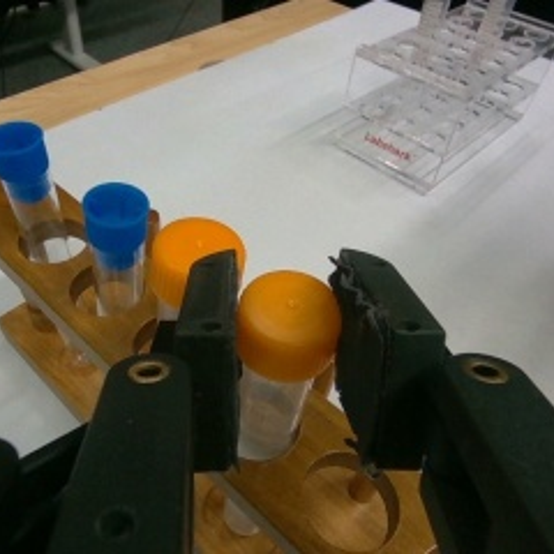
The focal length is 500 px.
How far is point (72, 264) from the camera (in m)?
0.159
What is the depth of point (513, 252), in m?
0.304
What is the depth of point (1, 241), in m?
0.165
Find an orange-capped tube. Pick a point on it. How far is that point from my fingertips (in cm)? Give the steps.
Where the fingertips would meet: pixel (282, 311), depth ≈ 11.4 cm
Orange-capped tube: pixel (195, 236), depth ≈ 10.1 cm
Ahead = object depth - fingertip depth = 10.1 - 11.4 = -1.3 cm
Right of the fingertips ≈ -1.9 cm
Down from the fingertips ≈ -1.6 cm
Total distance = sqrt(ahead^2 + right^2 + down^2) = sqrt((-1.3)^2 + (-1.9)^2 + (-1.6)^2) = 2.8 cm
